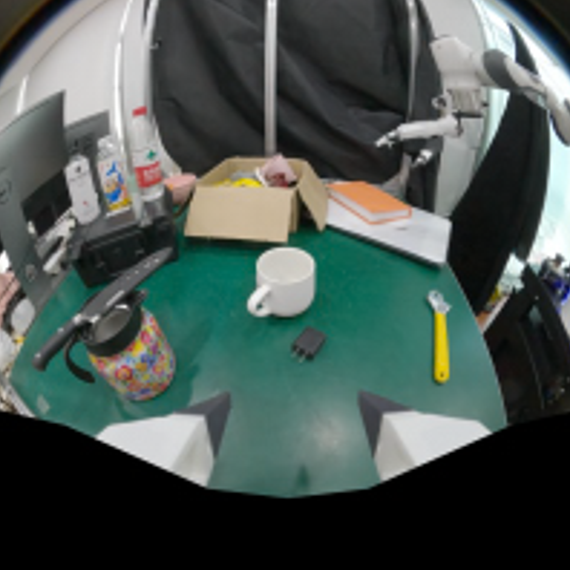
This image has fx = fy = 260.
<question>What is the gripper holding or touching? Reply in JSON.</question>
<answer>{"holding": null, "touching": null}</answer>
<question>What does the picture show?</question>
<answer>A wide-angle view of a cluttered tabletop with various household items on it, with gripper jaws at the bottom and a robot arm in the background.</answer>
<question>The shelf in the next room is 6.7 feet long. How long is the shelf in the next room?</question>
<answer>The shelf in the next room is 6.7 feet long.</answer>
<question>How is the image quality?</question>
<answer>Well lit, but low-resolution and slightly blurry.</answer>
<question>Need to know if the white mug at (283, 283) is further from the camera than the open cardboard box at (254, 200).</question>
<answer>no</answer>
